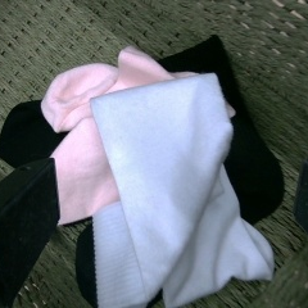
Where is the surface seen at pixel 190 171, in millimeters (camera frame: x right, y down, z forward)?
(22, 11, 171)

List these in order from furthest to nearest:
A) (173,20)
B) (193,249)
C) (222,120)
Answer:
(173,20), (193,249), (222,120)

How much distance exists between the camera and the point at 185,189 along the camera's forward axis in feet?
0.558

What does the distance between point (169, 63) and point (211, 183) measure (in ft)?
0.366

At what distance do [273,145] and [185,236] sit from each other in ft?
0.346

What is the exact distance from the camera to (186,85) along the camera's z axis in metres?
0.171

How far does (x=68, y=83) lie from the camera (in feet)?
0.764

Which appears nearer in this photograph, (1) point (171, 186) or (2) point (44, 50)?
(1) point (171, 186)

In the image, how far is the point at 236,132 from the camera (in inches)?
8.32

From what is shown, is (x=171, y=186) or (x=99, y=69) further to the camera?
(x=99, y=69)

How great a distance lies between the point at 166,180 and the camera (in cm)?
17.0

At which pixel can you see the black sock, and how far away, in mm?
(249, 167), 208 mm

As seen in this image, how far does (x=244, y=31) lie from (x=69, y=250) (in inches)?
8.59

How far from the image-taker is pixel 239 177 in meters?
0.206

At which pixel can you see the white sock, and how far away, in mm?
(176, 186), 170 mm

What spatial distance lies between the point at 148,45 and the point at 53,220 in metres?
0.198

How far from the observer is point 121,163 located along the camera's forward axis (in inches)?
6.83

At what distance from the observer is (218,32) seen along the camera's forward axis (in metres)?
0.212

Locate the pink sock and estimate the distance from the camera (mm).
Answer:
[82, 128], 205 mm

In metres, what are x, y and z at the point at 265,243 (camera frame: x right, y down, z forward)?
(0.081, 0.065, 0.202)
